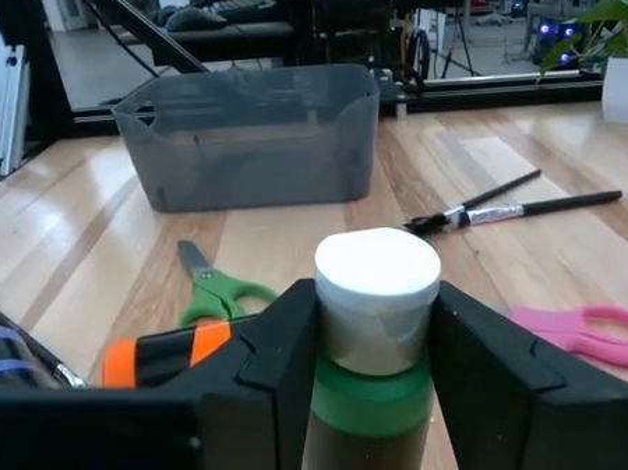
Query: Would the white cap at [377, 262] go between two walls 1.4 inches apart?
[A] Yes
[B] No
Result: A
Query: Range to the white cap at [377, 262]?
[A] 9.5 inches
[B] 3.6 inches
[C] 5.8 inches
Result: B
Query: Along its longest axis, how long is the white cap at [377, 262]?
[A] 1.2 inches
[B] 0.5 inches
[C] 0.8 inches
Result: A
